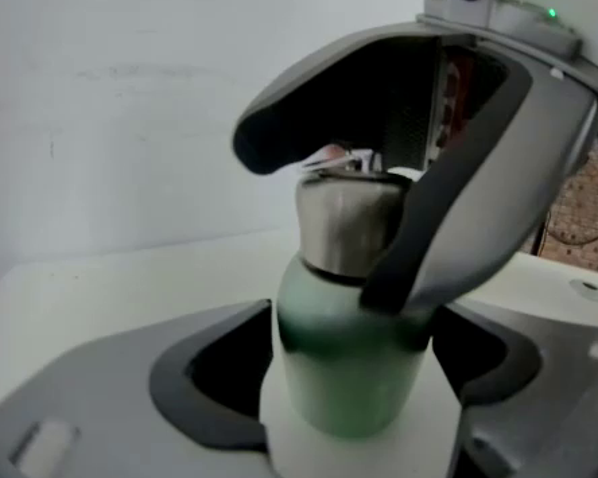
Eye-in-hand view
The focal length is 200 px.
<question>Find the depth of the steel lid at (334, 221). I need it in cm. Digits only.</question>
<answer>6.2</answer>
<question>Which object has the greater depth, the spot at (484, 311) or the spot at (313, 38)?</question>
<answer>spot at (313, 38)</answer>
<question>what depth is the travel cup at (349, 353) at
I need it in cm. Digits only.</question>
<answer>6.9</answer>
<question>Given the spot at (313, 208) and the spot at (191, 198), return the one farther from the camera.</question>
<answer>spot at (191, 198)</answer>
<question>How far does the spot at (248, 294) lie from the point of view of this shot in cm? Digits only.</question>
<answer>25.7</answer>
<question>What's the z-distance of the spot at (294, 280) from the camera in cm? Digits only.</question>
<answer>7.7</answer>
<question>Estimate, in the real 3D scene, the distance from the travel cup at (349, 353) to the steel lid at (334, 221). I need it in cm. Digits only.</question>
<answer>4.8</answer>
